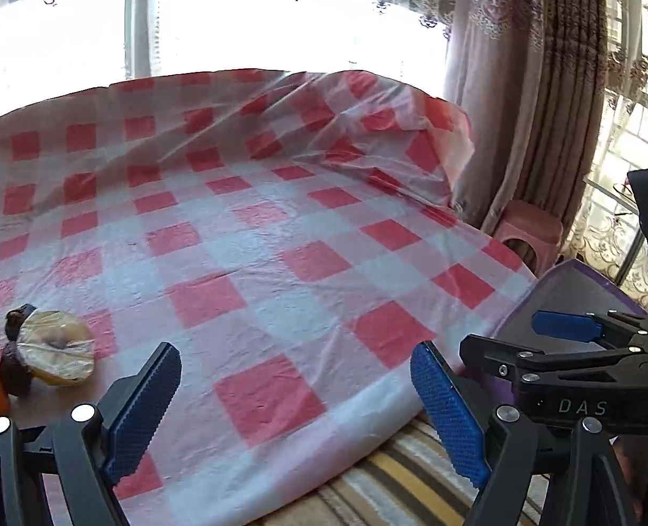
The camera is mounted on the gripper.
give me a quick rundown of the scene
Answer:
A red-and-white checked plastic sheet covers a large surface, with a pale plastic-wrapped item and some dark brown lumps at its left edge. Black gripper jaws with blue textured pads come in from the bottom corners. Behind it are bright windows, curtains and a pink plastic stool-like object, with striped fabric showing below the sheet.
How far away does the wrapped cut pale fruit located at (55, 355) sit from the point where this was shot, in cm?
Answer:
15.6 centimetres
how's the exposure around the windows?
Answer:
overexposed, mostly blown out white
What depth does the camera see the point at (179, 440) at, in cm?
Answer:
16.1 centimetres
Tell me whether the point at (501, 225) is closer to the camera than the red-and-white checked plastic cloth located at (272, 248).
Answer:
no
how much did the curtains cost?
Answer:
Can't tell what the curtains cost from a photo.
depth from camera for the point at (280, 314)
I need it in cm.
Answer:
25.9 centimetres
